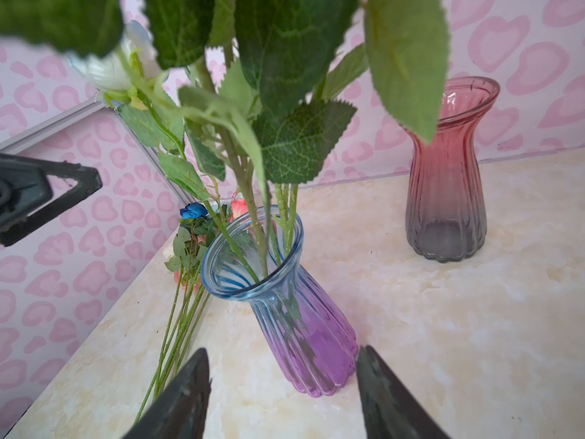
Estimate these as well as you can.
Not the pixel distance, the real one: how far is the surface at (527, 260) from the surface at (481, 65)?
From the surface at (527, 260) to the surface at (481, 65) it is 31.1 cm.

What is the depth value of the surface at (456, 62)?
From the viewpoint of this photo, the surface at (456, 62) is 44.0 cm away.

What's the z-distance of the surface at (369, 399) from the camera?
From the viewpoint of this photo, the surface at (369, 399) is 8.0 cm away.

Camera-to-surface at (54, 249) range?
Seen from the camera, the surface at (54, 249) lies at a depth of 60.2 cm.

